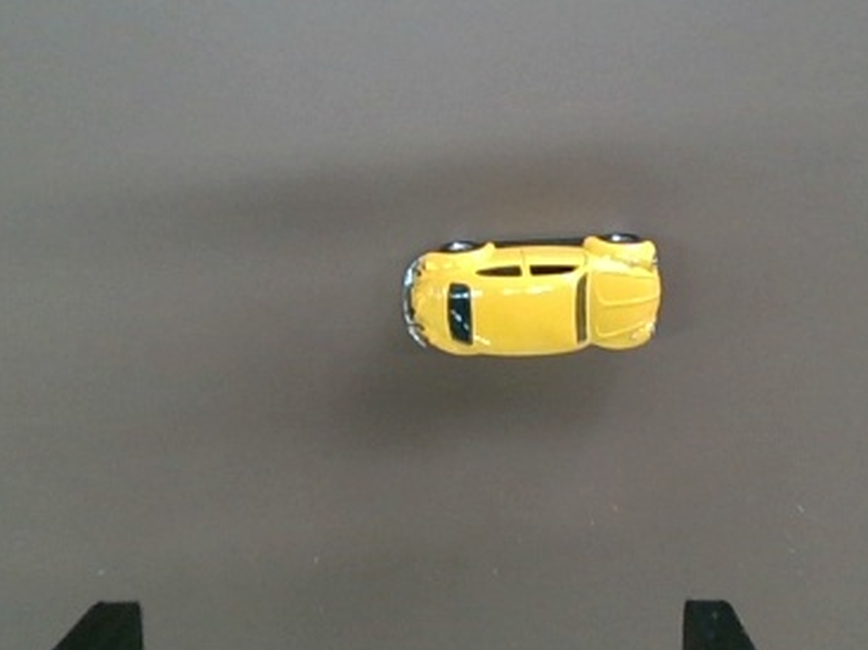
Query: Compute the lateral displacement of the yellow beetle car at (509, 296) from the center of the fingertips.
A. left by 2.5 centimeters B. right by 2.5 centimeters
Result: B
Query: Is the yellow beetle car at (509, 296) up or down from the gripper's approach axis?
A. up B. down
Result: A
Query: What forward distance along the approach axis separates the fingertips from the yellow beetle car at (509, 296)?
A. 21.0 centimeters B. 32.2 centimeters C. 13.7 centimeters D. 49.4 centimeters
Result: A
